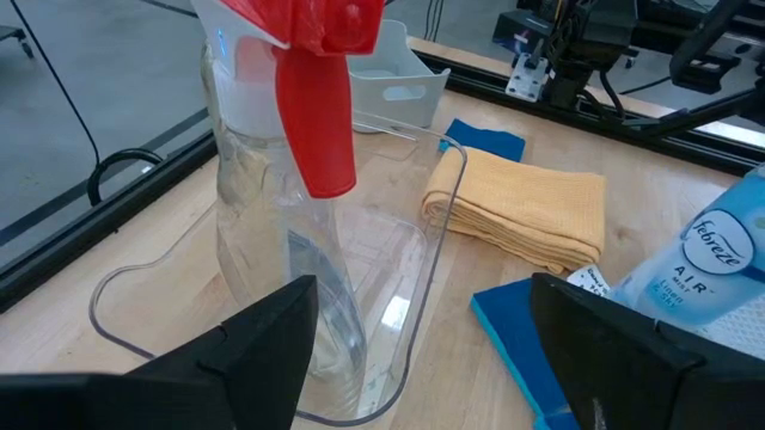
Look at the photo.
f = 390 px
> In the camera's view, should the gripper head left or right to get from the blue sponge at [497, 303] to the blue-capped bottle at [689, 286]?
right
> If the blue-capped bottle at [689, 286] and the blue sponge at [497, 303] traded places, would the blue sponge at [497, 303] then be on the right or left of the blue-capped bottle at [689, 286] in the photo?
right
